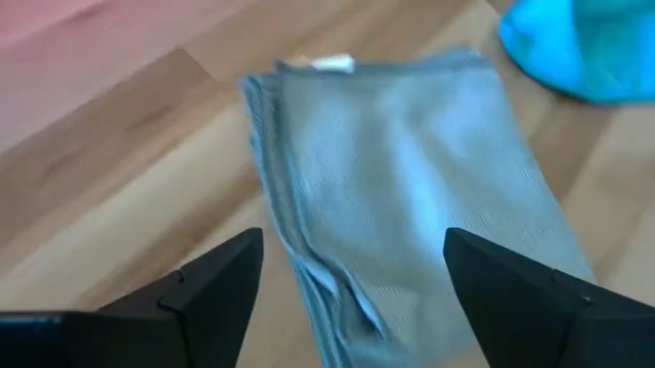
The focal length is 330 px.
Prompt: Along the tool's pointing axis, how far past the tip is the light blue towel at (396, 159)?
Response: approx. 6.7 cm

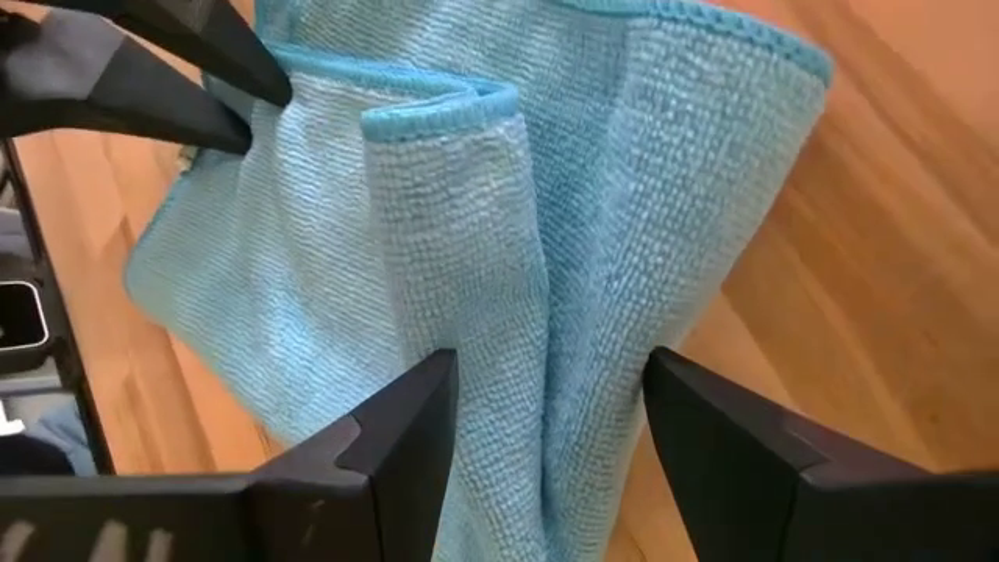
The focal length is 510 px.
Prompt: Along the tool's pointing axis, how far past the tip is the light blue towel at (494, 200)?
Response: approx. 1.2 cm

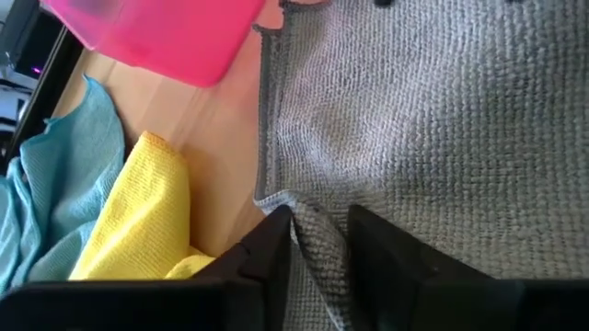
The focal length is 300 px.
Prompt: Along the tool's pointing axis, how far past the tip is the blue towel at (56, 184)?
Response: approx. 14.4 cm

